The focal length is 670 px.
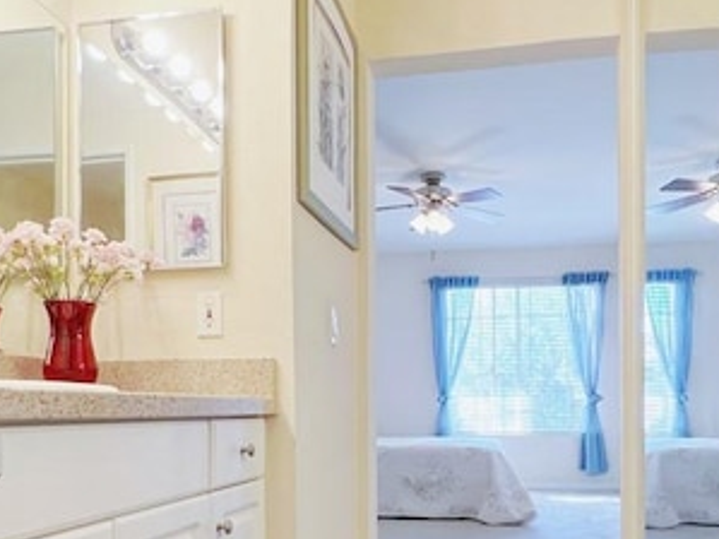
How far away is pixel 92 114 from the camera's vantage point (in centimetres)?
207

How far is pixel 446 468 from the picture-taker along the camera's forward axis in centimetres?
461

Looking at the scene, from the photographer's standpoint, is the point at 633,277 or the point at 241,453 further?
the point at 633,277

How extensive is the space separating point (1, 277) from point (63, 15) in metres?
0.88

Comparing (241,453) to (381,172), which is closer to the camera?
(241,453)

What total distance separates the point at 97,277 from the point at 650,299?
1883 millimetres

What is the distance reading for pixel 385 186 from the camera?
479 centimetres

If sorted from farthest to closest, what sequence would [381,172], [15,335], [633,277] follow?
[381,172] > [633,277] > [15,335]

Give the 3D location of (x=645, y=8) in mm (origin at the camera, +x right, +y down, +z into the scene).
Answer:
(962, -858, 2276)

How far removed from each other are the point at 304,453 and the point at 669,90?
1577mm

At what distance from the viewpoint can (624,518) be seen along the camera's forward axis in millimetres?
2337

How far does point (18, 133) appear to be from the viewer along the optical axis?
194 centimetres

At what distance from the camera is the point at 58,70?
208 cm

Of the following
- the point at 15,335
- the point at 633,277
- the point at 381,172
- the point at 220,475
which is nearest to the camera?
the point at 220,475

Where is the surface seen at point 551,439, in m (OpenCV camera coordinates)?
(1.96, 1.74, 6.56)

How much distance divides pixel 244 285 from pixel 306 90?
590 millimetres

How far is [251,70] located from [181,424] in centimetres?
103

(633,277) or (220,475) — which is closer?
(220,475)

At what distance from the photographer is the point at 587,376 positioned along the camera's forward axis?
652 cm

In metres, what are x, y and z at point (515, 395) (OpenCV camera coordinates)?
(1.64, 1.33, 6.78)

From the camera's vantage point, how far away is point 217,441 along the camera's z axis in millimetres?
1542

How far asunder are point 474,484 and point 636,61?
3128 millimetres

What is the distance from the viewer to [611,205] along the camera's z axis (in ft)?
17.9
